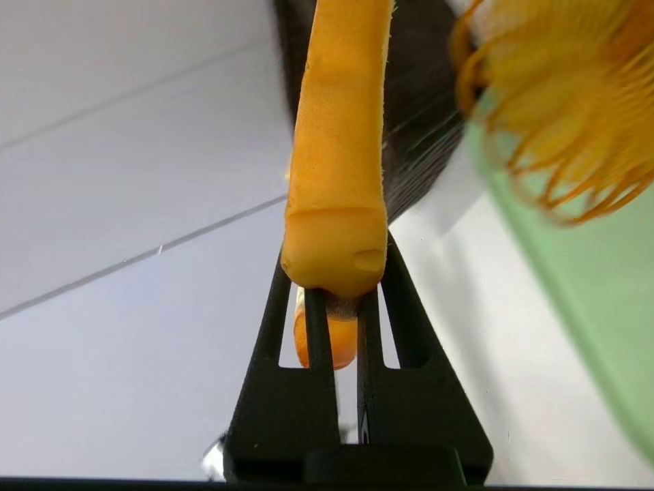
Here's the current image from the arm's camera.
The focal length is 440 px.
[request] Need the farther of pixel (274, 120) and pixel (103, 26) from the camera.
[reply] pixel (274, 120)
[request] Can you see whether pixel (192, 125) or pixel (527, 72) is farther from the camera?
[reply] The more distant is pixel (192, 125).
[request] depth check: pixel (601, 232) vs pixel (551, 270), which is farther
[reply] I think pixel (551, 270).
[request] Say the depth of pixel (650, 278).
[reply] About 9.6 inches.
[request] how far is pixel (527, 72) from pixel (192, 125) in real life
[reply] The distance is about 14.8 inches.
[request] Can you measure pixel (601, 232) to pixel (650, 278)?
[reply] Close to 1.4 inches.
